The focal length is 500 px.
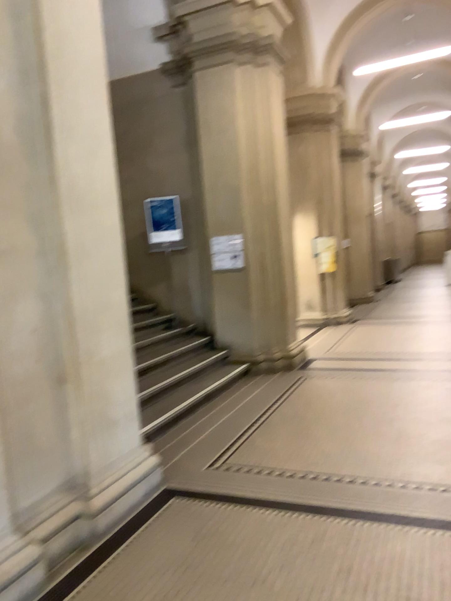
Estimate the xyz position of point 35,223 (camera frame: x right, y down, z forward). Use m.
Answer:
(-1.02, -0.40, 2.65)

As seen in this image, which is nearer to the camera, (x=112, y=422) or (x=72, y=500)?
(x=72, y=500)

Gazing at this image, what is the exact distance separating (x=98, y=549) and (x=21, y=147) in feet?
7.12

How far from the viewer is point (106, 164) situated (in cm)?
310

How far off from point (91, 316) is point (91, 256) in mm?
364

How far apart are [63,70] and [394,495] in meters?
3.14

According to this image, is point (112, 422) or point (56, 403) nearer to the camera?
point (56, 403)

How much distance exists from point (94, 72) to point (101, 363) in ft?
5.80

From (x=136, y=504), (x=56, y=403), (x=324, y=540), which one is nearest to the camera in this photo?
(x=324, y=540)

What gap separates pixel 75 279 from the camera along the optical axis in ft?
9.22

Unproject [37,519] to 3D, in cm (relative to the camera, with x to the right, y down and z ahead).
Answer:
(-96, 112, 253)

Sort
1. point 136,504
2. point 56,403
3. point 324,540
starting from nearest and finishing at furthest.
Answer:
point 324,540 < point 56,403 < point 136,504

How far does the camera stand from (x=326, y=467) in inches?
137

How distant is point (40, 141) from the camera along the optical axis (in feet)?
8.74

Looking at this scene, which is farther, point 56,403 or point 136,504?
point 136,504

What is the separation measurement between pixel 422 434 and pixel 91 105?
336cm

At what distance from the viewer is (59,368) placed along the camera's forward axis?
2775 mm

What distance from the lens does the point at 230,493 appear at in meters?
3.22

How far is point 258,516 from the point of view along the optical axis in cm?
289

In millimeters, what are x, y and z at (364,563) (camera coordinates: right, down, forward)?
(657, 1263, 2373)

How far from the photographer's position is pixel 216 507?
3.05 metres

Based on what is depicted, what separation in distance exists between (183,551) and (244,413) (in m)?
2.21

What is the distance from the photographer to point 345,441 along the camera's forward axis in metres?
3.92
